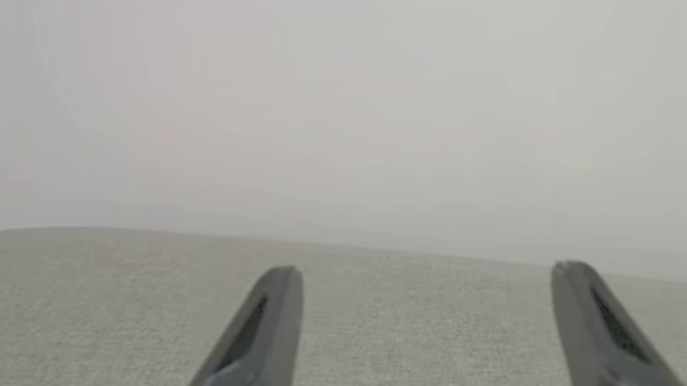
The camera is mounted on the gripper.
Query: What depth does the camera see pixel (395, 92) at in cm?
Result: about 55.0cm
Query: Could you tell me how far apart pixel (298, 224) and pixel (395, 92) really are in cm?
Result: about 15.9cm
Query: Which one's further back, pixel (101, 235) or pixel (77, 356)?
Result: pixel (101, 235)
